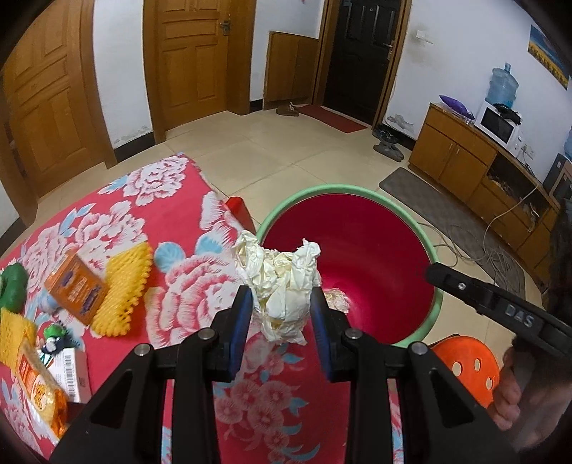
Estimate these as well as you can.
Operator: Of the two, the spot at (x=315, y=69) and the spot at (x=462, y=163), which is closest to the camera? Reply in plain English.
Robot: Going with the spot at (x=462, y=163).
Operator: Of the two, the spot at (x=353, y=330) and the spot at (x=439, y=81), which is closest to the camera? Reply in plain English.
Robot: Going with the spot at (x=353, y=330).
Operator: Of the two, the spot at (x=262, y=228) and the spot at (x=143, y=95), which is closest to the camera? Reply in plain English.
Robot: Going with the spot at (x=262, y=228).
